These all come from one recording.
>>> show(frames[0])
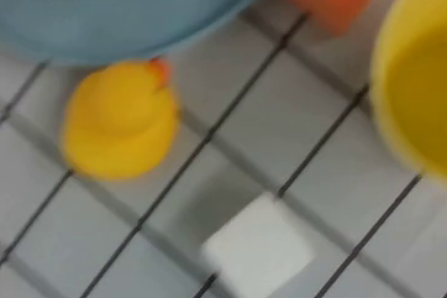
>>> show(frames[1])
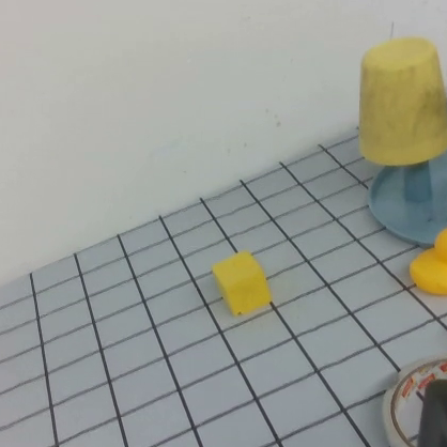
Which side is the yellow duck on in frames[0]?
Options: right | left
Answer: left
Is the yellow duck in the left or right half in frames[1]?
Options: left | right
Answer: right
